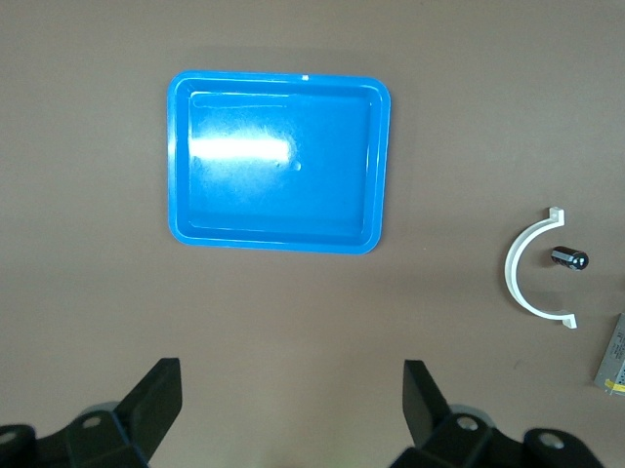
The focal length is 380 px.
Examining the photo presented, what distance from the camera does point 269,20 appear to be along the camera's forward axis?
56.2 cm

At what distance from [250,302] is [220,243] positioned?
0.116 m

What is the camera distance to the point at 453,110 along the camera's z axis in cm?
57.5

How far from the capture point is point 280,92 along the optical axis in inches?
22.50

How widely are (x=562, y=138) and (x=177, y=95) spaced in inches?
23.17

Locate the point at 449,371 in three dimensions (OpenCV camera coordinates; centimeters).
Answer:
(23.0, 23.0, 64.6)

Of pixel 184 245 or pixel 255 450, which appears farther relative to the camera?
pixel 255 450

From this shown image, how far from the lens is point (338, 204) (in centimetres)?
60.5

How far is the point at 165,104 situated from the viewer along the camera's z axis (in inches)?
23.09

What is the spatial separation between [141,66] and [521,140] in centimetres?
59.8

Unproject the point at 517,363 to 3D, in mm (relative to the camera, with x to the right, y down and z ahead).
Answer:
(343, 213, 640)

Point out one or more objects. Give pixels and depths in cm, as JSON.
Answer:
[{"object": "blue tray", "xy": [179, 156], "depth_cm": 58.1}]

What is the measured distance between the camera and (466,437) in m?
0.098

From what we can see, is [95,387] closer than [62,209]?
No

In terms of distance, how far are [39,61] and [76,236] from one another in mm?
276

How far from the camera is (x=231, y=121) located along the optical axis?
58.8 cm

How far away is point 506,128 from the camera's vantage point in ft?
1.893

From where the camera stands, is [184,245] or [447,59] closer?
[447,59]
